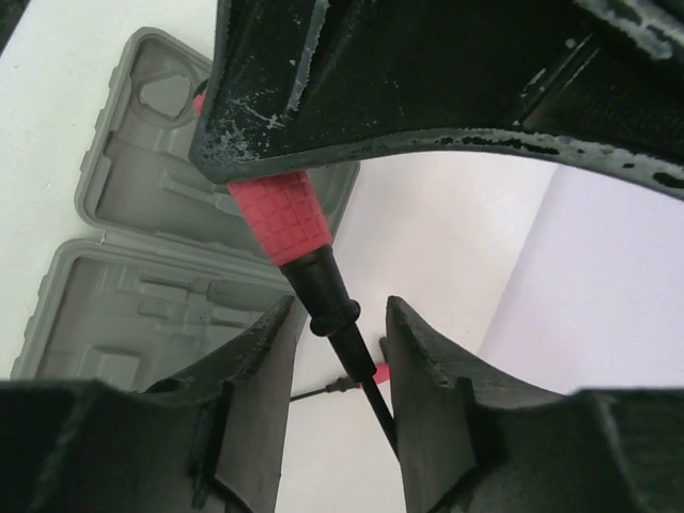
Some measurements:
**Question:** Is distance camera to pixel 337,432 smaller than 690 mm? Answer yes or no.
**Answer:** Yes.

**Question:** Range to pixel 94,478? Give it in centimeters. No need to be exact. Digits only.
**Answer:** 3

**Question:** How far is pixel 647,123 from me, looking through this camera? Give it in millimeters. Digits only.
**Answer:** 53

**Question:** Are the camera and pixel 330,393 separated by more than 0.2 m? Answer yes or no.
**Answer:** Yes.

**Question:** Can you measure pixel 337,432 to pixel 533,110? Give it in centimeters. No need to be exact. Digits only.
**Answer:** 49

